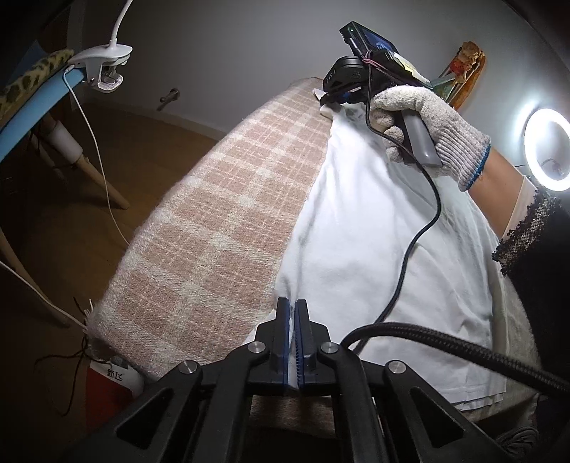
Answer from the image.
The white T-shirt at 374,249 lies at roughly 173 mm from the camera.
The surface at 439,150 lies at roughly 138 mm from the camera.
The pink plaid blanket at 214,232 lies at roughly 148 mm from the camera.
